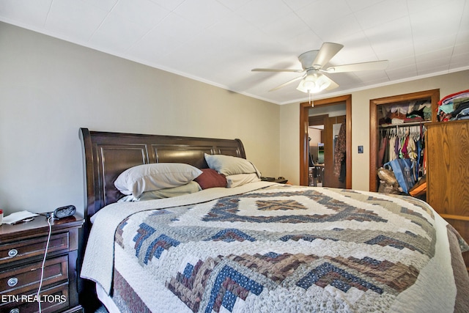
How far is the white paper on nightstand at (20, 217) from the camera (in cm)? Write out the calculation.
Edges: (2, 222), (38, 214)
True span ≈ 27.7 cm
Span in the image = sqrt((38 - 2)^2 + (222 - 214)^2) = 37 px
Focal length ≈ 220 px
Distance from the camera = focal length * true span / span in the image = 220 * 27.7 / 37 = 164.7 cm
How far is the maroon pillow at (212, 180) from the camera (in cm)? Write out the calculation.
Edges: (193, 180), (225, 177)
True span ≈ 36.7 cm
Span in the image = sqrt((225 - 193)^2 + (180 - 177)^2) = 32 px
Distance from the camera = focal length * true span / span in the image = 220 * 36.7 / 32 = 252.3 cm
